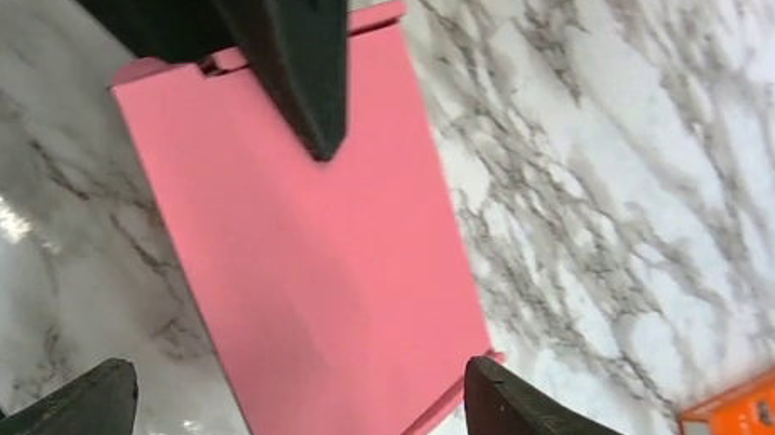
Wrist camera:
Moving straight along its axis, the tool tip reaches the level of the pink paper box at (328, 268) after 0.04 m.
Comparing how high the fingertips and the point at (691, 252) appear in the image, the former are lower.
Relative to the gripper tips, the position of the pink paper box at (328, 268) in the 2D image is higher.
